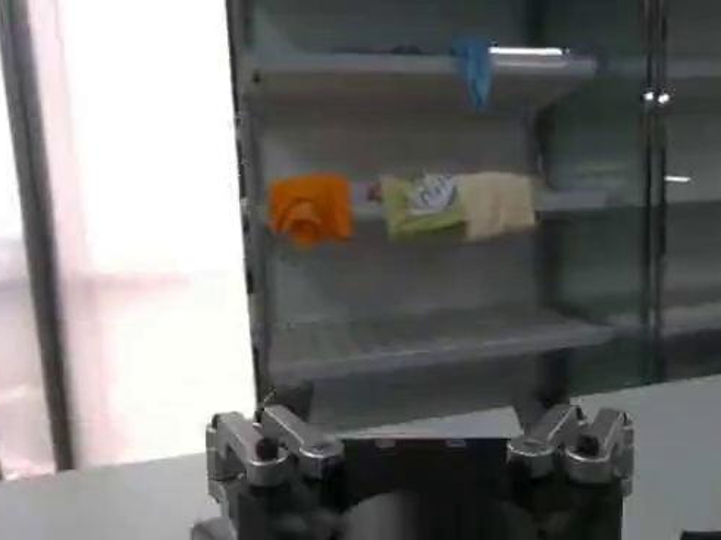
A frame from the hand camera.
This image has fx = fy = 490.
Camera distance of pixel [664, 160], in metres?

1.142 metres

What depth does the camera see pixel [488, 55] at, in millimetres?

1215 millimetres

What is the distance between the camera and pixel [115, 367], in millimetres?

1622 millimetres

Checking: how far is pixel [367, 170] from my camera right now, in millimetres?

1509 millimetres

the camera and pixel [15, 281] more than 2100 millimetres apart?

No

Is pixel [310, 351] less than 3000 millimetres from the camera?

Yes

